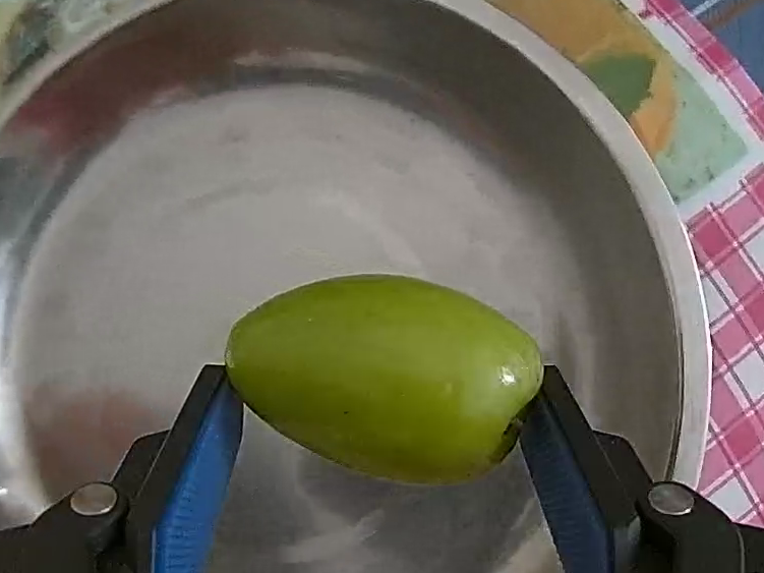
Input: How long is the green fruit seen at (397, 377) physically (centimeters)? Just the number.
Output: 5.1
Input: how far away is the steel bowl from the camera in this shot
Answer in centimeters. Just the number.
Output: 19.2
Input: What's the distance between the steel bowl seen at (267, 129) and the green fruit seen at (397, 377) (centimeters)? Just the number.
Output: 11.6
